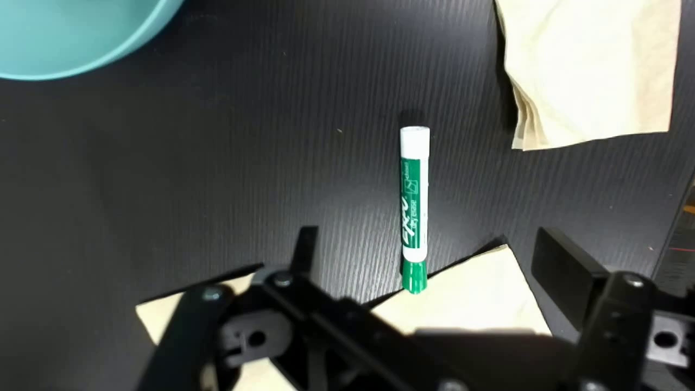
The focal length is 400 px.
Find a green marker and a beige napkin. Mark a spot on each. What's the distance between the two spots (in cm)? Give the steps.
Green marker: pixel (414, 133), depth ~ 24.8 cm
Beige napkin: pixel (589, 55), depth ~ 24.7 cm
Gap across the image ~ 11.9 cm
Depth gap = 24.8 - 24.7 = 0.1 cm
Distance = sqrt(gap across the image**2 + depth gap**2) = sqrt(11.9**2 + 0.1**2) = 11.9 cm
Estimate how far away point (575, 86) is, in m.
0.25
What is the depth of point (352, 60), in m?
0.25
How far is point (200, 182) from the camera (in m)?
0.27
